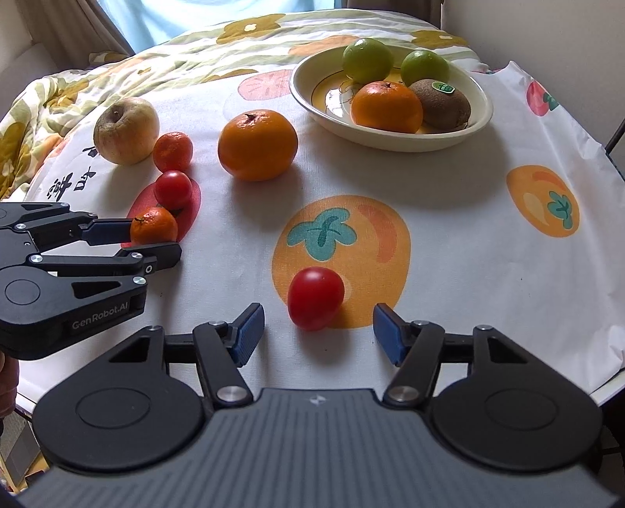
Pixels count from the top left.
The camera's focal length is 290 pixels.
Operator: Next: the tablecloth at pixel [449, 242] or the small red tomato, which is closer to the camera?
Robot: the small red tomato
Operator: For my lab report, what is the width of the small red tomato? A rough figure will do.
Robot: approximately 3 cm
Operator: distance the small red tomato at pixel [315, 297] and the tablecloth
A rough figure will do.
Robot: approximately 10 cm
